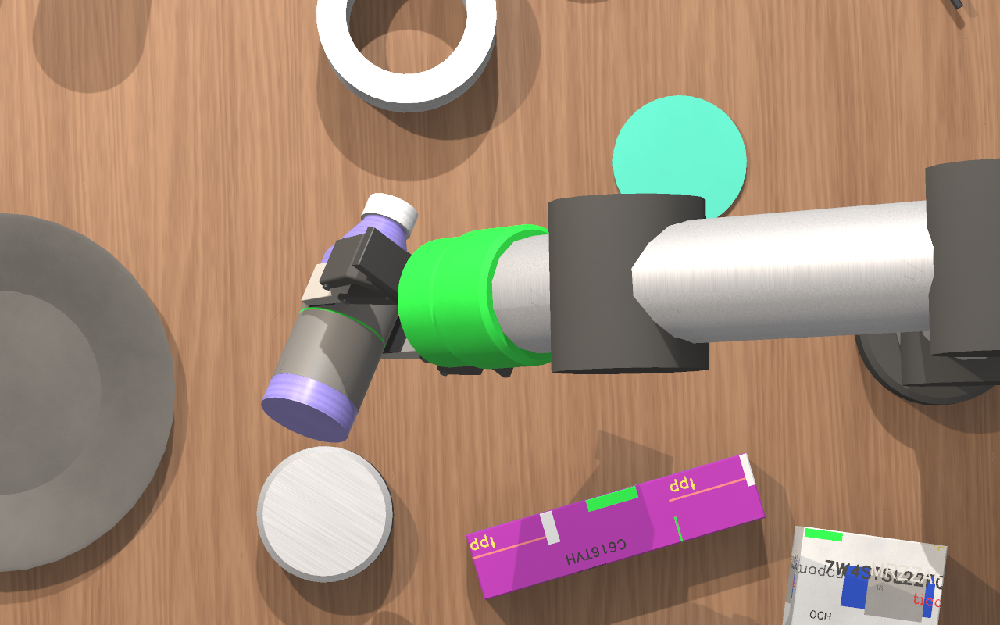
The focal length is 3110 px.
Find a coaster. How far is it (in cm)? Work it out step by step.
Position in the image: (681, 152)
Edges: (619, 134), (745, 170)
Apparent size = √((745 - 619)² + (170 - 134)²) = 131 px
Physical size ≈ 8.4 cm
Distance = focal length · physical size / apparent size = 3110 · 8.4 / 131 = 199.4 cm
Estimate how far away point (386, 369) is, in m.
1.980
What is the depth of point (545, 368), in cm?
198.0
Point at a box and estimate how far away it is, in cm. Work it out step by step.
Position in the image: (616, 526)
Edges: (475, 567), (755, 485)
Apparent size = √((755 - 475)² + (567 - 485)²) = 292 px
Physical size ≈ 18.2 cm
Distance = focal length · physical size / apparent size = 3110 · 18.2 / 292 = 193.8 cm
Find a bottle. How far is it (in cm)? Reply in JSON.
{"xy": [337, 345], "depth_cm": 170.2}
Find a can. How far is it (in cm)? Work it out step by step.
Position in the image: (325, 514)
Edges: (294, 575), (355, 453)
Apparent size = √((355 - 294)² + (575 - 453)²) = 136 px
Physical size ≈ 8.5 cm
Distance = focal length · physical size / apparent size = 3110 · 8.5 / 136 = 194.4 cm
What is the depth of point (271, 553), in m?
1.940
